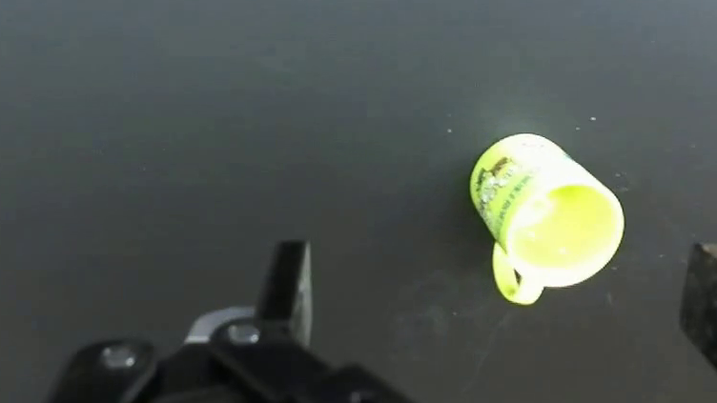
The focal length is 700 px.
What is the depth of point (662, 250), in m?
0.642
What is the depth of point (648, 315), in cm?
67.4
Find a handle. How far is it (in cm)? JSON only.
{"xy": [522, 289], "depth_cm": 54.4}
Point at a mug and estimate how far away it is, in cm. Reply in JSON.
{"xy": [563, 211], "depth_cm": 53.0}
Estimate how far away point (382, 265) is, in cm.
60.1
